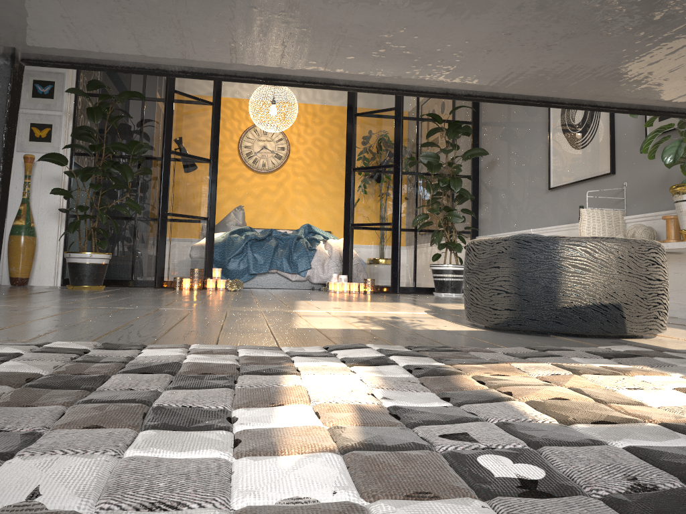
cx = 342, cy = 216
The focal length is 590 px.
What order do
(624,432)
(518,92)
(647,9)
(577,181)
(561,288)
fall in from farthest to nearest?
(577,181), (561,288), (518,92), (624,432), (647,9)

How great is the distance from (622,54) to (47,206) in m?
5.45

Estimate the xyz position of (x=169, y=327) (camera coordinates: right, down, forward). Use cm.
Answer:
(-56, 36, 193)

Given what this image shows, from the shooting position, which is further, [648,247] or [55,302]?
[55,302]

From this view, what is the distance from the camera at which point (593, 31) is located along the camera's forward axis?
625 mm

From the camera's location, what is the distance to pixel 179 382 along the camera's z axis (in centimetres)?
90

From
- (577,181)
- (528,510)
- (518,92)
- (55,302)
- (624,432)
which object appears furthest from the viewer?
(577,181)

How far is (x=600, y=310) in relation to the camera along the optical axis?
6.29 feet

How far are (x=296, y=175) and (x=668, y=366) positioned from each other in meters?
7.45

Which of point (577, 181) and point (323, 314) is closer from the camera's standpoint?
point (323, 314)

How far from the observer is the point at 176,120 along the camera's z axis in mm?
5318

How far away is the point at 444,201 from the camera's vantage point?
19.9 ft

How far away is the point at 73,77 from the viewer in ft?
18.0

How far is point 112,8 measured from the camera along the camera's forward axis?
0.60 meters

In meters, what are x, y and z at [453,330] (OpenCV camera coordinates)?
(0.40, 0.41, 2.13)

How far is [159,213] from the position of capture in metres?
5.13

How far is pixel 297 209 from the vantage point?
8474 millimetres

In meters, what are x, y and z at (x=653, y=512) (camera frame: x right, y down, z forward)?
(0.25, 0.23, 0.47)

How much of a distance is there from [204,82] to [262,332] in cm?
422

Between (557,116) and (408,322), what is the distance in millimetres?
2893

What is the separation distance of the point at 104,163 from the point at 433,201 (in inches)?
117

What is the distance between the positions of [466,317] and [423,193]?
3815 mm

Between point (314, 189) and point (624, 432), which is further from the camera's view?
point (314, 189)
